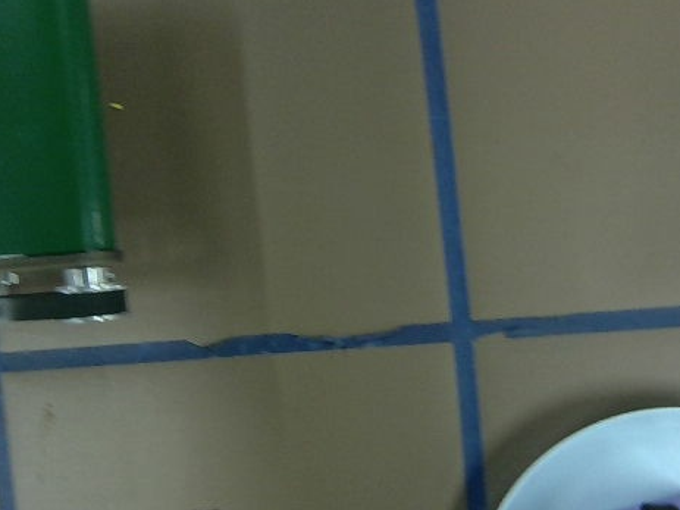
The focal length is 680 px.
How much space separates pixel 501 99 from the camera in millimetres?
334

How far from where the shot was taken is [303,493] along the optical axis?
353 millimetres

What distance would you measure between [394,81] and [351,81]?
0.021 meters

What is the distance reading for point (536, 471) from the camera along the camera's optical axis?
0.327 meters

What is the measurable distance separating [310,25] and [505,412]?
21.8 centimetres

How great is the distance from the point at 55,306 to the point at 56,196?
1.80 inches

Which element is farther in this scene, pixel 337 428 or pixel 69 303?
pixel 337 428

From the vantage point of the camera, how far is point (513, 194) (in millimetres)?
335

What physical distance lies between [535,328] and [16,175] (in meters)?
0.246

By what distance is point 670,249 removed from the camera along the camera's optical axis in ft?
1.070

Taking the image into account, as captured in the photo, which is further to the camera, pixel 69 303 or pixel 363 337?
pixel 363 337

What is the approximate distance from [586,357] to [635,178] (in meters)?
0.092

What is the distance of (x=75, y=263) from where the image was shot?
0.289m

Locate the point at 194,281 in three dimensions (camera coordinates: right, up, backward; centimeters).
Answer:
(-7.5, -1.4, -35.7)

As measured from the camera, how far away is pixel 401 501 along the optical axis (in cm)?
34.6

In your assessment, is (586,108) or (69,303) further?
(586,108)

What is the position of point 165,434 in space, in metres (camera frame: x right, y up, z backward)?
(-0.092, -0.095, -0.361)

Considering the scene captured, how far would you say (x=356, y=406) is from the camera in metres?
0.348

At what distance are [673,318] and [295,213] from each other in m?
0.196

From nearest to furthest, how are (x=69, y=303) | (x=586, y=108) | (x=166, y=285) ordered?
(x=69, y=303) → (x=586, y=108) → (x=166, y=285)

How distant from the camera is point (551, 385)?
335 mm

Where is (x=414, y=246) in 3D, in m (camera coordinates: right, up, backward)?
(0.038, 0.004, -0.342)

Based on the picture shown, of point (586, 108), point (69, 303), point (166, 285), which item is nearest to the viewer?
point (69, 303)
